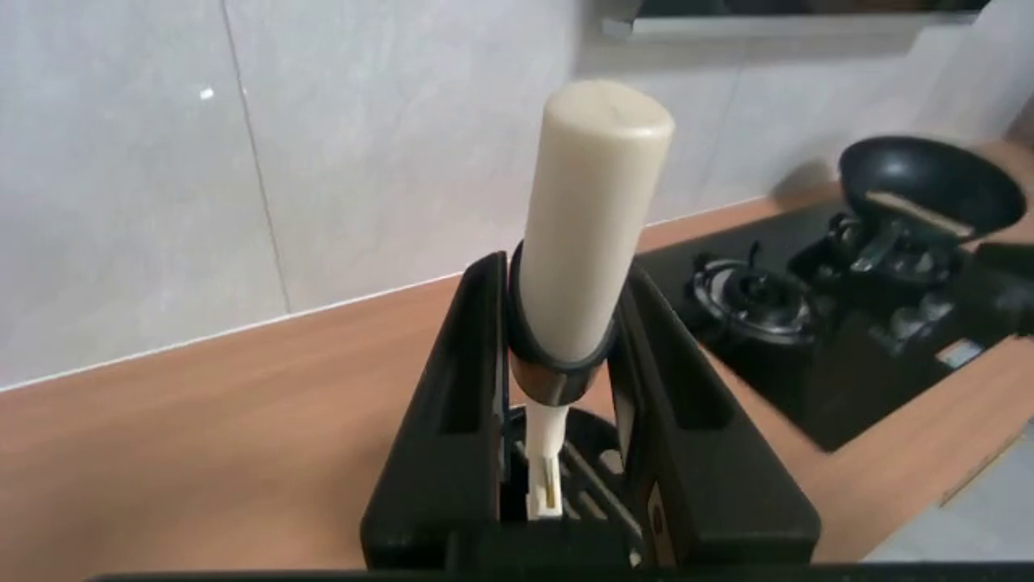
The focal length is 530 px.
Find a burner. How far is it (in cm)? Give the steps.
Pixel: (755, 299)
Opposite edges: (692, 286), (813, 316)
Apparent span = sqrt((813 - 692)^2 + (316 - 286)^2) = 125 px
Physical span ≈ 18.0 cm
Depth = focal length * physical span / apparent span = 530 * 18.0 / 125 = 76.3 cm
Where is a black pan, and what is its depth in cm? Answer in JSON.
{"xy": [931, 175], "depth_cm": 101.4}
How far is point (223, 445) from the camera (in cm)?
54.3
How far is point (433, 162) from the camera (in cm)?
68.7
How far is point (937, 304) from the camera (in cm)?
85.6
